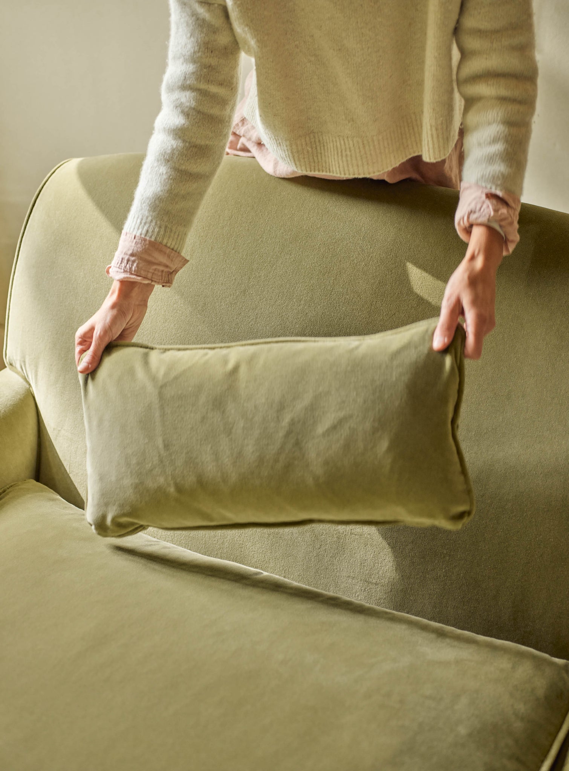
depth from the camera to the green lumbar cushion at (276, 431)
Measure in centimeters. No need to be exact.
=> 120 cm or so.
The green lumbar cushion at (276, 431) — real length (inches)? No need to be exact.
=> About 19 in.
